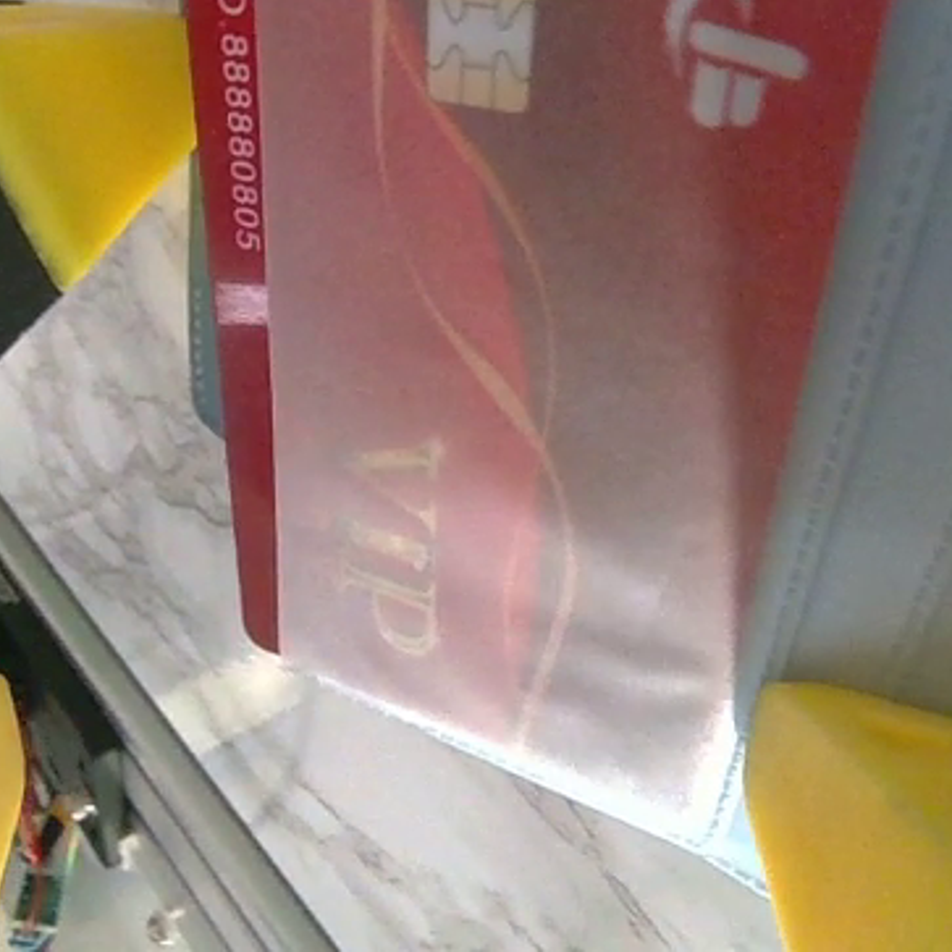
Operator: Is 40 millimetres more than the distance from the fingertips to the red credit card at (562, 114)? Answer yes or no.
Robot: No.
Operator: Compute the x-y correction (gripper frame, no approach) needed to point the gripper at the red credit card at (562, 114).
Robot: Right: 14 millimetres and up: 53 millimetres.
